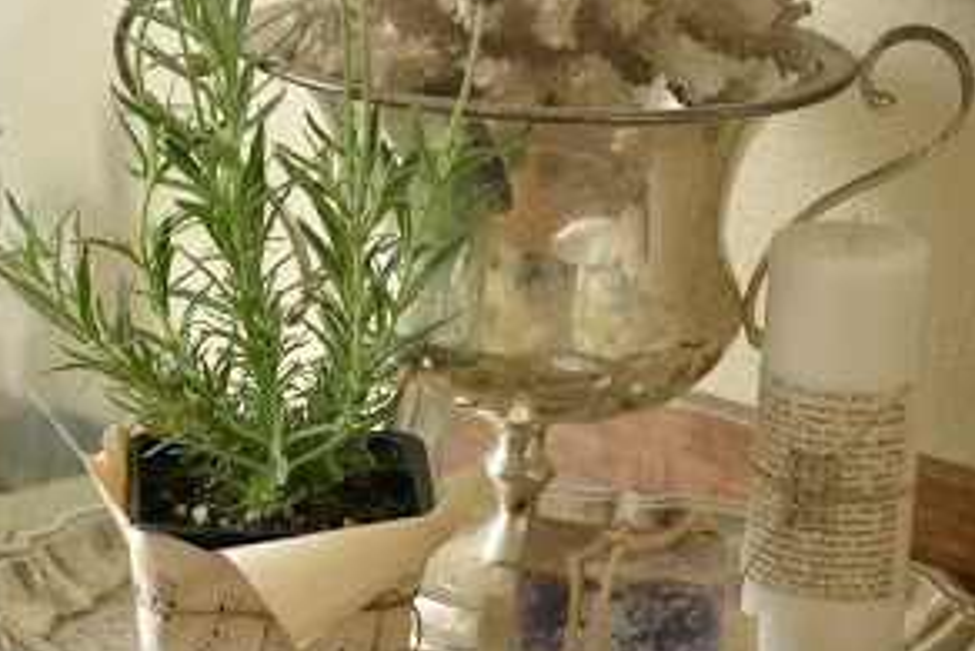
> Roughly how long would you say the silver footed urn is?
about 0.28 m
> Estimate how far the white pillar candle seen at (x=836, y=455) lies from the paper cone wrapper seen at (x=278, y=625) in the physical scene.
about 0.22 m
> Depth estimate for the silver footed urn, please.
about 1.49 m
